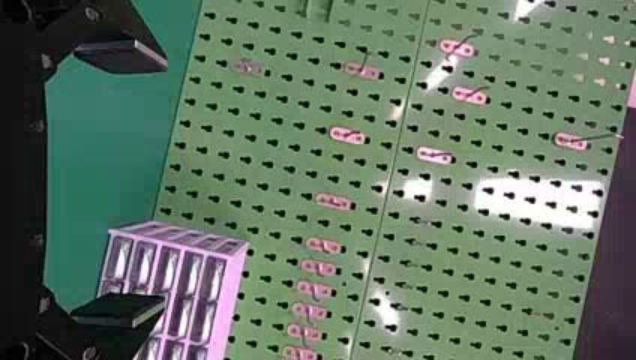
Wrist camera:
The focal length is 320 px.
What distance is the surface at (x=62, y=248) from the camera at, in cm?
46.0 centimeters
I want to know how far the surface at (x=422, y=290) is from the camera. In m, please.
0.740 meters
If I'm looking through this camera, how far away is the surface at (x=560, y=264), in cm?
73.2 centimeters
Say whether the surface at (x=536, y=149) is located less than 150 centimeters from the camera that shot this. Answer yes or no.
Yes
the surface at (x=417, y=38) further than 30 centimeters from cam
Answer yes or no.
Yes
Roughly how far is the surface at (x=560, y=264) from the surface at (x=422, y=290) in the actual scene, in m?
0.319 meters
